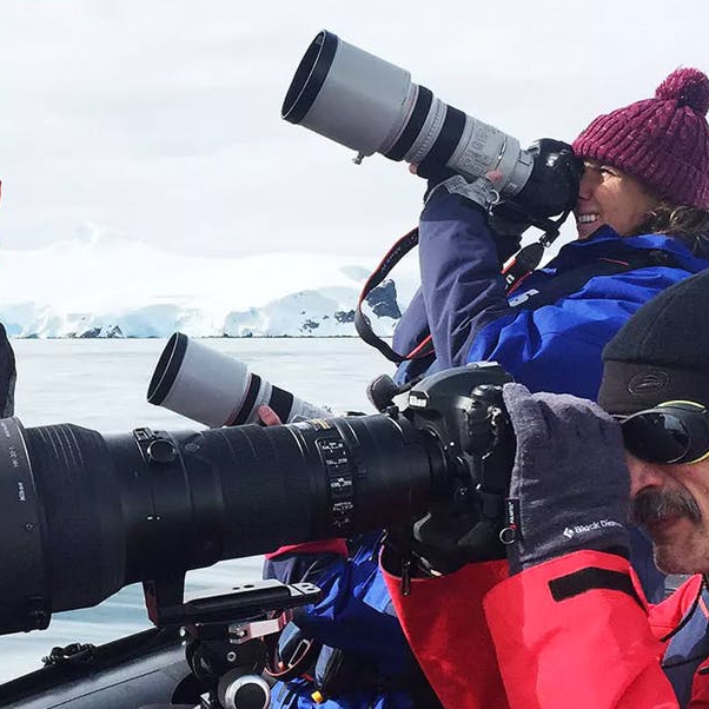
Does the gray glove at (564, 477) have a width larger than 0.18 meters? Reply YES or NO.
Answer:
NO
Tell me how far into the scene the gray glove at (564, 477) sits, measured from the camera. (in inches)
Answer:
The depth is 49.3 inches.
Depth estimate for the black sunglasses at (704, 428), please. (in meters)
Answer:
About 1.264 meters from the camera.
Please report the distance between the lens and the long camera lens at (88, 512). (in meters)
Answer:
Approximately 1.246 meters.
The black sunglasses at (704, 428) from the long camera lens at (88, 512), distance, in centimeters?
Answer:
44.5 centimeters or so.
